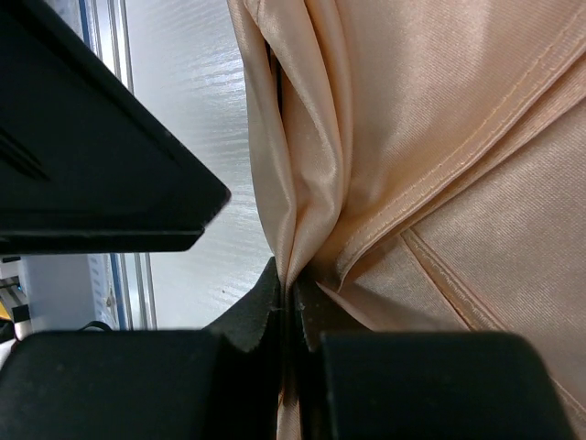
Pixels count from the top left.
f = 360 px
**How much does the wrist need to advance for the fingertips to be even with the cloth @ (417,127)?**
0.009 m.

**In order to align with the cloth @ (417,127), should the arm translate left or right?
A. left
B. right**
B. right

